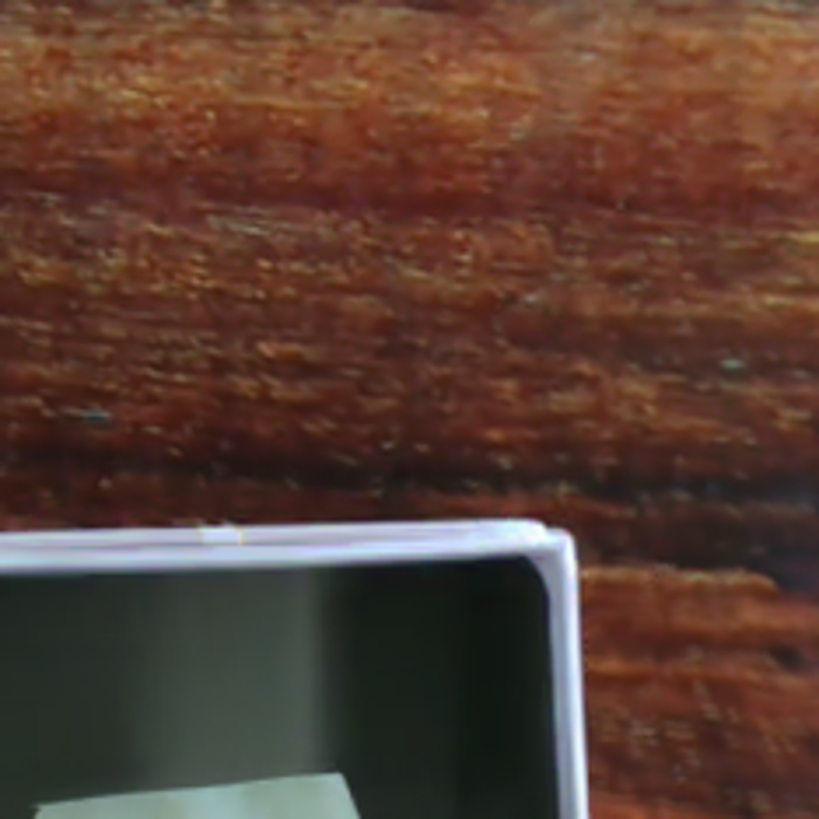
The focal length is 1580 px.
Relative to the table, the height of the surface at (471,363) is 0.0 centimetres.
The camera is 39.2 centimetres above the table.
